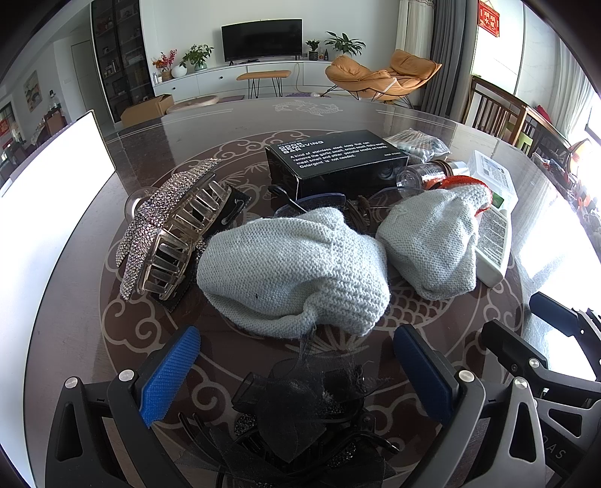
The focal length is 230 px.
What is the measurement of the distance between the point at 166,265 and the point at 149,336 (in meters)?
0.051

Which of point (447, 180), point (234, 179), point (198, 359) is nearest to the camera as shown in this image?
point (198, 359)

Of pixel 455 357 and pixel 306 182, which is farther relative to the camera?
pixel 306 182

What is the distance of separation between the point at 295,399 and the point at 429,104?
323.6 cm

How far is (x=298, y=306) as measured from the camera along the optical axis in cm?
10.6

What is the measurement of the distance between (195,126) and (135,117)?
8.736 feet

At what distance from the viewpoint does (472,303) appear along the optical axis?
135mm

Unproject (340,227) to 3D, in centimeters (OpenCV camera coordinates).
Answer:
(2.2, -1.6, 11.8)

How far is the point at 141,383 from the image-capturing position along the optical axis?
63 mm

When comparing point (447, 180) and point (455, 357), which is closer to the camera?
point (455, 357)

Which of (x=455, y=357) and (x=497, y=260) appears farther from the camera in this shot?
(x=497, y=260)

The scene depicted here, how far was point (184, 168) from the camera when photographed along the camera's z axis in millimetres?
252

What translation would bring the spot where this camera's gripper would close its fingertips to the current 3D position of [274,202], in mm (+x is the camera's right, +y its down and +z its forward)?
(-19, -82, 64)

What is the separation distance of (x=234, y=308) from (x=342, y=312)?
0.195 ft

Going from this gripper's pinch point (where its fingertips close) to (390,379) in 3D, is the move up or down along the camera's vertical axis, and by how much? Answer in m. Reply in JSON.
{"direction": "down", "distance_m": 0.033}

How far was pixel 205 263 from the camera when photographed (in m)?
0.115

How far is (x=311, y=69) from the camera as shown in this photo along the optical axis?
189.4 cm

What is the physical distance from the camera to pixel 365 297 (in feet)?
0.320

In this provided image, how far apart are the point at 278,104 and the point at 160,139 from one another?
0.827 ft

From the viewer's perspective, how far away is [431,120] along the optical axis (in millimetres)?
417

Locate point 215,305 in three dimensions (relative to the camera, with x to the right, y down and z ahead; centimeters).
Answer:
(-4.7, 2.7, 12.7)

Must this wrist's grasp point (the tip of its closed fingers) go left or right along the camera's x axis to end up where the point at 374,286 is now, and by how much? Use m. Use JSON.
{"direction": "right", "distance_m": 0.035}

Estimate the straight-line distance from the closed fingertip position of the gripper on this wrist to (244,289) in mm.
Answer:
39

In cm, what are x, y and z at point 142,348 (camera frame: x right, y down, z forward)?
(-10.1, 6.0, 12.0)

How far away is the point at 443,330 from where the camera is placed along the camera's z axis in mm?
125

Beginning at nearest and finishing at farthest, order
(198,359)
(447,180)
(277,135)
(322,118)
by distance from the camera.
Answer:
(198,359) → (447,180) → (277,135) → (322,118)

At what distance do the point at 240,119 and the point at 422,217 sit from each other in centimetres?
37.2
